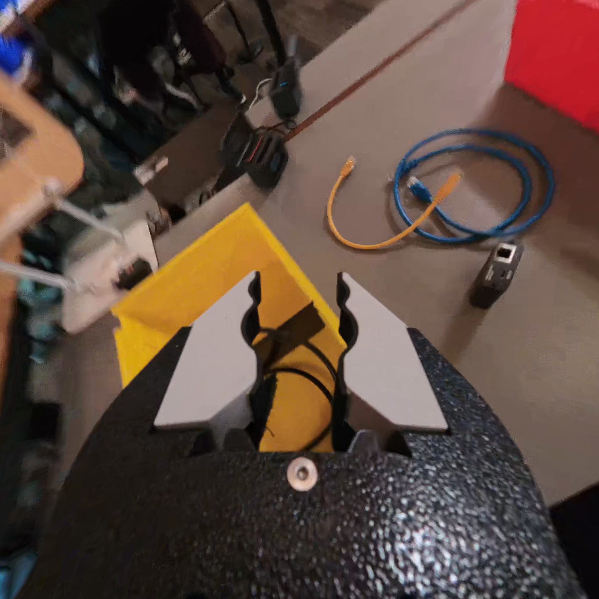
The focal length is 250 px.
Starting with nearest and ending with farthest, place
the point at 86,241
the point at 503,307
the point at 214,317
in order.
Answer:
the point at 214,317 → the point at 503,307 → the point at 86,241

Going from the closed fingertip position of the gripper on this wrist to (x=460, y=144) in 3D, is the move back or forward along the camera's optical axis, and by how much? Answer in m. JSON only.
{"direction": "forward", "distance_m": 0.193}

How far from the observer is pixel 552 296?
250 millimetres

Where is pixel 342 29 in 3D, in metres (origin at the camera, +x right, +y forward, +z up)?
(0.294, 1.733, 1.864)

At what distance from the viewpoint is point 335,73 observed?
0.498m

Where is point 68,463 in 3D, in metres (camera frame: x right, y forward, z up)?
(-0.338, 0.367, -0.239)

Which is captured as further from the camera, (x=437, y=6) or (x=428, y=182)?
(x=437, y=6)

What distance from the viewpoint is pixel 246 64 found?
2029 mm

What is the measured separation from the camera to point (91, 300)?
48.7cm

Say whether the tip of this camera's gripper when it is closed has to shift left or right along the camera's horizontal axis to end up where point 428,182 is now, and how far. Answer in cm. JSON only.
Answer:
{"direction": "right", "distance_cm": 17.5}

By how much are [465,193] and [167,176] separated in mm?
550

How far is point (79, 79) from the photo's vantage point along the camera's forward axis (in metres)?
2.691

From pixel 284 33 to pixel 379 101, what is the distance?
2381mm

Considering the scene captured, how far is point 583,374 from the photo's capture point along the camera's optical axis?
0.222 m

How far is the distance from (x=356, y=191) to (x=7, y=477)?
62.0cm

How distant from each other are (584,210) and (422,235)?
15.7 centimetres

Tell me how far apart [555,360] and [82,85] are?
4.312m

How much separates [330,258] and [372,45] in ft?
1.533

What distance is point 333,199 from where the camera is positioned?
386mm

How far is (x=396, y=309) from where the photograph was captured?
11.64 inches

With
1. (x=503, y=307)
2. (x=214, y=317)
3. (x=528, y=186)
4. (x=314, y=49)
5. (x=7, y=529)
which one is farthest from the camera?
(x=314, y=49)

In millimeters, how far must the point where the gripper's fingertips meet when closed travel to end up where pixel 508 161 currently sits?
344

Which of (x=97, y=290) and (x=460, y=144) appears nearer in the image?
(x=460, y=144)

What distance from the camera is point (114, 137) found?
5.130ft

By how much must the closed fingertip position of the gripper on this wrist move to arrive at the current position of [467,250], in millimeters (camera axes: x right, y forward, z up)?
(195, 140, 42)

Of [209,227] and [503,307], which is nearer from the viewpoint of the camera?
[503,307]

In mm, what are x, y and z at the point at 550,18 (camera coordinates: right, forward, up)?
(267, 267, 299)
